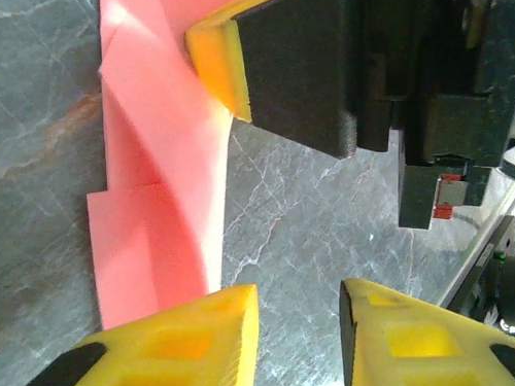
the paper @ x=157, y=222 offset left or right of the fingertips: Left: 48 millimetres
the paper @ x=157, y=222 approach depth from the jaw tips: 42 millimetres
